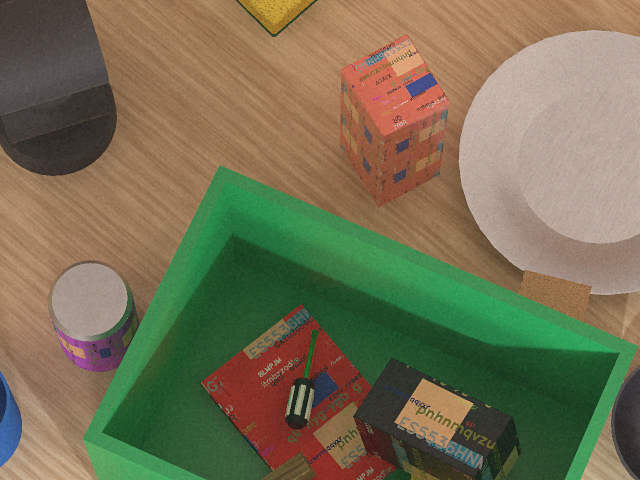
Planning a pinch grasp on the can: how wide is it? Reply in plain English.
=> Measured across, the can comes to 0.2 feet.
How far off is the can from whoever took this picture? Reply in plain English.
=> In this image, the depth of the can is roughly 7.2 feet.
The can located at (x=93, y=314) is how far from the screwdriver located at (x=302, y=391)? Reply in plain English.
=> Measured in 3D, the distance from the screwdriver located at (x=302, y=391) to the can located at (x=93, y=314) is 0.7 feet.
